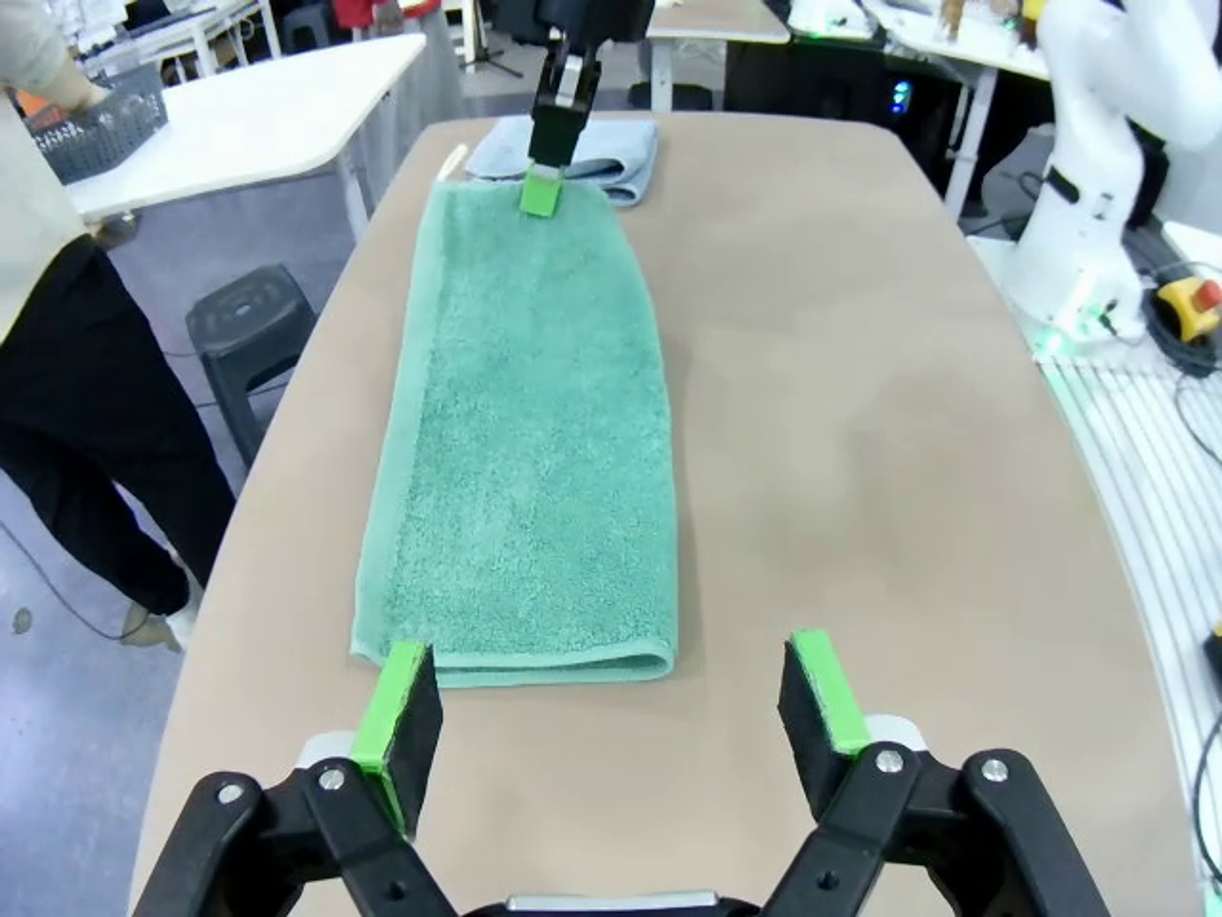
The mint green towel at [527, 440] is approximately 7in in width.
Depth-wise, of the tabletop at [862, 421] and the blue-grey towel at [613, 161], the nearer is the tabletop.
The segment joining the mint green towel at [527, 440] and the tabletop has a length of 9in.
